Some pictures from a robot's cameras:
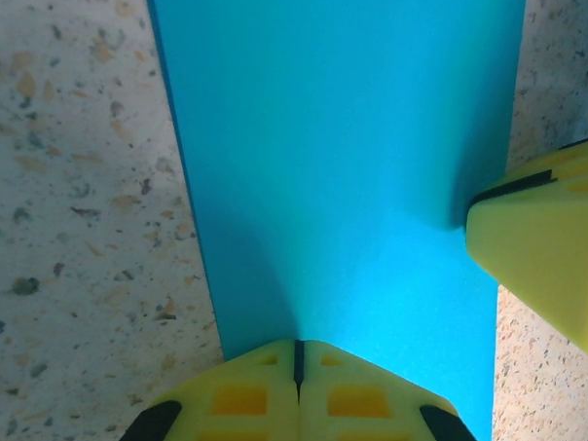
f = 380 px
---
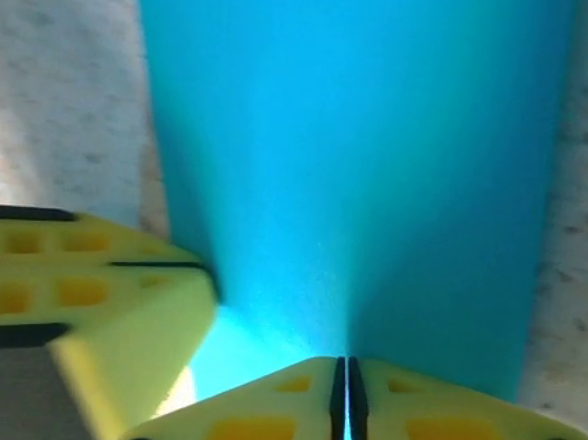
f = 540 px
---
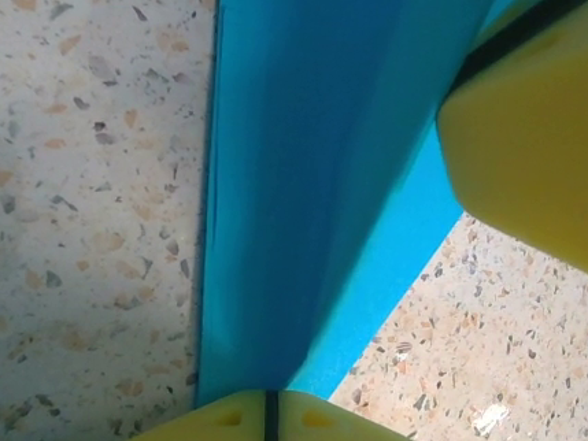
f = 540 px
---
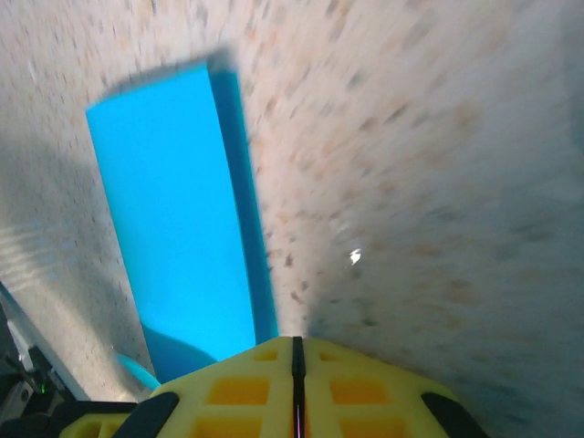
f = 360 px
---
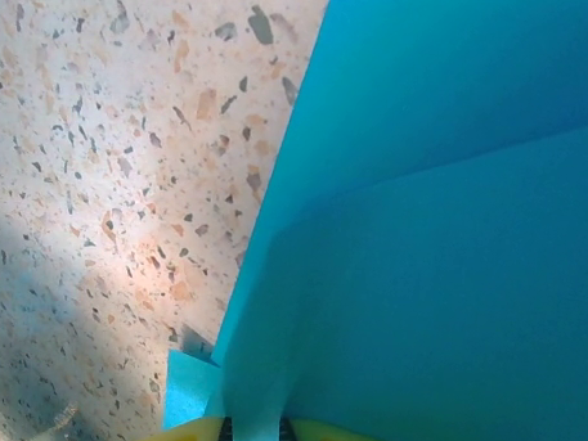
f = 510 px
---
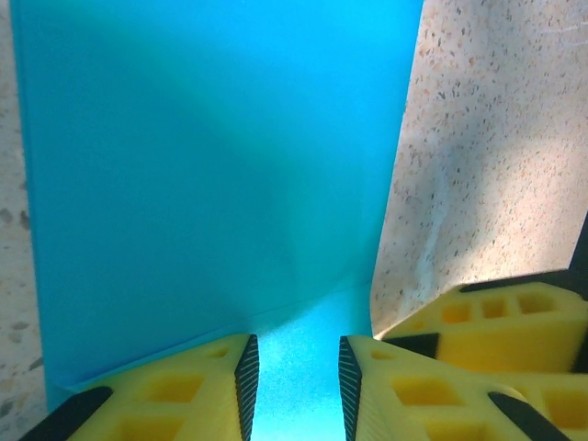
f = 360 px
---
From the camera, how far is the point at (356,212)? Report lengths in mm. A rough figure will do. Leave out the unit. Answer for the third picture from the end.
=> 73
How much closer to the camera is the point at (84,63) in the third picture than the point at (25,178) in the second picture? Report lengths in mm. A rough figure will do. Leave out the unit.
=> 103
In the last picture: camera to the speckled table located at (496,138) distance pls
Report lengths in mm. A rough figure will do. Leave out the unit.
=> 169
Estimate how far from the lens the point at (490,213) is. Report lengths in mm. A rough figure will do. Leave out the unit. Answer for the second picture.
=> 81
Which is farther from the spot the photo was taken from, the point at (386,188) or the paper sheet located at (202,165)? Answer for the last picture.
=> point at (386,188)
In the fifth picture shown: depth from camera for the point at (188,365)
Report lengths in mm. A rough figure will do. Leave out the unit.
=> 99
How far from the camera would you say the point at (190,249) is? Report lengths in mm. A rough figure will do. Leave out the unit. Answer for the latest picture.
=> 75
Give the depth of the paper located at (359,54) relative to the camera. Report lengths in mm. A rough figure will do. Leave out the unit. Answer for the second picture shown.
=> 84
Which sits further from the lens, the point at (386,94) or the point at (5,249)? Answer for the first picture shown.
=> point at (386,94)
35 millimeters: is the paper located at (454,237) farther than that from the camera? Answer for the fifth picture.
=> Yep
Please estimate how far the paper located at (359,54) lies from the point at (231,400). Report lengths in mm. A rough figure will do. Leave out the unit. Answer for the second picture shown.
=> 55
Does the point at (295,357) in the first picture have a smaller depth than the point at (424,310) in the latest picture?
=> Yep
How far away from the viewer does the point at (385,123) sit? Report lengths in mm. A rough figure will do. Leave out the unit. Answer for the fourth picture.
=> 63
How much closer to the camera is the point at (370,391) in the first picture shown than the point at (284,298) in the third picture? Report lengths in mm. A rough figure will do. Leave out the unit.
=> 28
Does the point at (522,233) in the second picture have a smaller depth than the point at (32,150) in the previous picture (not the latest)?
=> Yep
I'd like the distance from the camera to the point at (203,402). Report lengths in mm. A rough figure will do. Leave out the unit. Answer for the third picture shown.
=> 90
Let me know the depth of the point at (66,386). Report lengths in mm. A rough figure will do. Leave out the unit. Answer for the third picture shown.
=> 77
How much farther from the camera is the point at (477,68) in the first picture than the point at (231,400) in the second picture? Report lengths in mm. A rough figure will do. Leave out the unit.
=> 23
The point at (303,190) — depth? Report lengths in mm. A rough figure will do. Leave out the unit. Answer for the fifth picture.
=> 73
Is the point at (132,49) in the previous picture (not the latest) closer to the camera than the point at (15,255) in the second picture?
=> Yep
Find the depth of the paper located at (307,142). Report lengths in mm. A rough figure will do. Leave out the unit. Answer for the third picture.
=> 98
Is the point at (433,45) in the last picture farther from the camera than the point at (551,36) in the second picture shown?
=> Yep
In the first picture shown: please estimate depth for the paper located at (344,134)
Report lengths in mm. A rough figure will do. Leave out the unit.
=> 84
